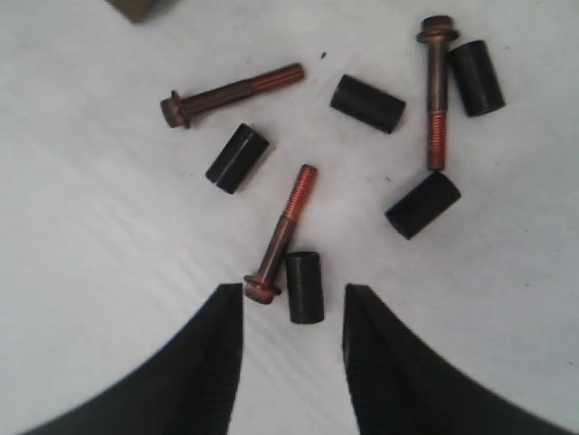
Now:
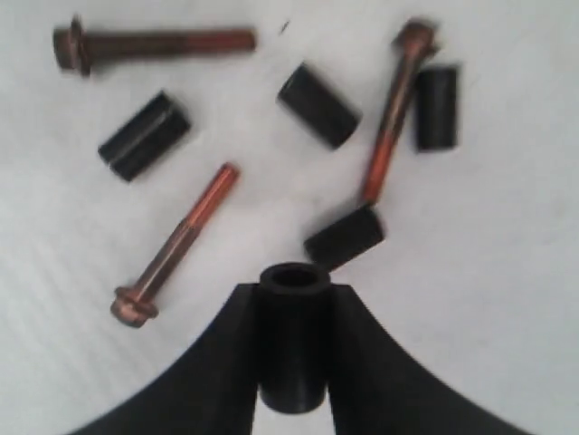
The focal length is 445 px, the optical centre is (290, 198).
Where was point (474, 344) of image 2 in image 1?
[516, 325]
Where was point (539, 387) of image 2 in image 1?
out of view
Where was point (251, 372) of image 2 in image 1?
on the gripper
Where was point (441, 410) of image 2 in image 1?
on the gripper
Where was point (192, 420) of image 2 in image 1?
on the gripper
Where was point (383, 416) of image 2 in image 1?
on the gripper
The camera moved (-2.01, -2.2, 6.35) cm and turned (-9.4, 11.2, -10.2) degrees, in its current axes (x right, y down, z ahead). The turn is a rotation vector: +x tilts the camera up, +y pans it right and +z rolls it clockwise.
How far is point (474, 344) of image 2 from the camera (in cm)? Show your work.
Match in image 1: (516, 325)
Lens distortion: small
With the camera's turn undone = (516, 325) rotated by (9.4, -11.2, 10.2) degrees = (393, 270)
Parallax in x = 393 - 474 = -81 px
Pixels from centre = 393 - 290 = 103 px
Depth = (focal length × move right - pixels from centre × move ahead) / parallax = (445 × (-2.01) - 103 × 6.35) / (-81) = (-894.45 - 654.05) / (-81) = -1548.5 / (-81) = 19.1 cm
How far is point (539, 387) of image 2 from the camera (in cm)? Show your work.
Match in image 1: out of view, so can't triangulate
Depth by eye ≈ 19.9 cm
